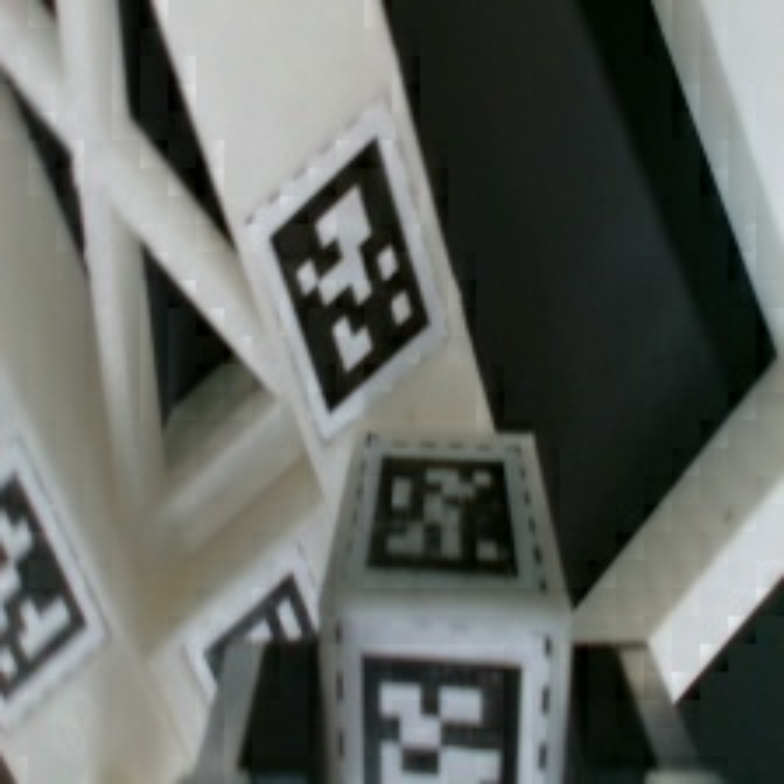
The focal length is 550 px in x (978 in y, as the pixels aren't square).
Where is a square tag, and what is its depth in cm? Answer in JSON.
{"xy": [341, 250], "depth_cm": 9.5}
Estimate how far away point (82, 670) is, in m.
0.108
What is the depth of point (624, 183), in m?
0.189
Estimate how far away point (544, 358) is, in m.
0.201
